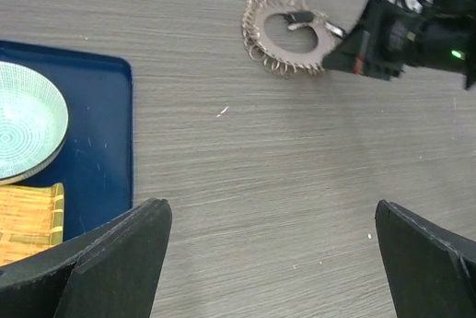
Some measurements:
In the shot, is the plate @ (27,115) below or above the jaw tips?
above
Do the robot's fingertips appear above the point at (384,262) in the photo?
yes
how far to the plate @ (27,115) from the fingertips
27.9 cm
